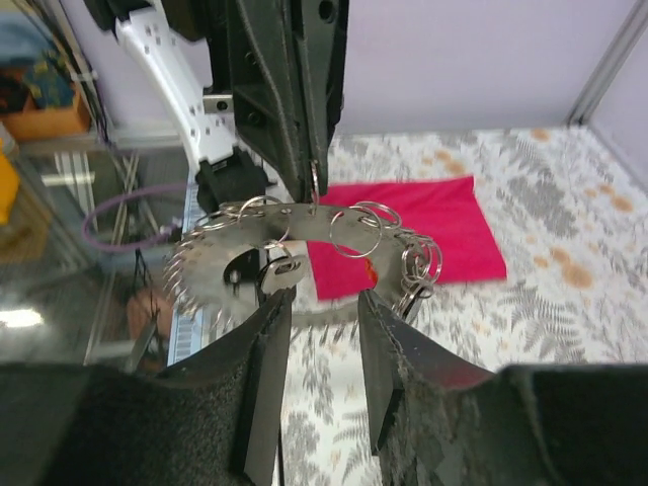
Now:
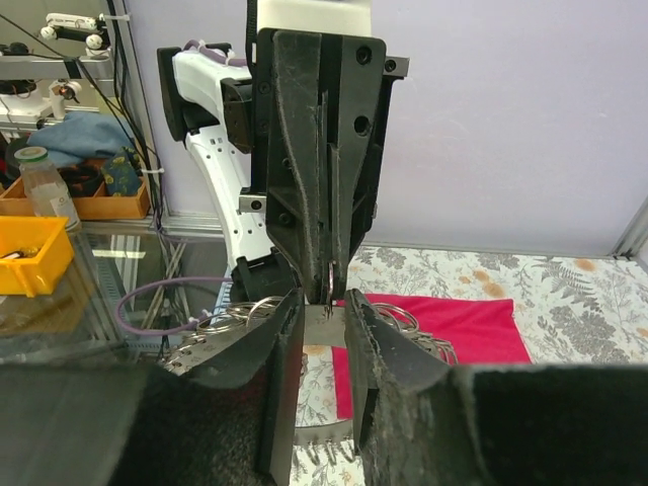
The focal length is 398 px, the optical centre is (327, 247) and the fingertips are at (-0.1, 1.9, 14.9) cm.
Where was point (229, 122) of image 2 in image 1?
[168, 7]
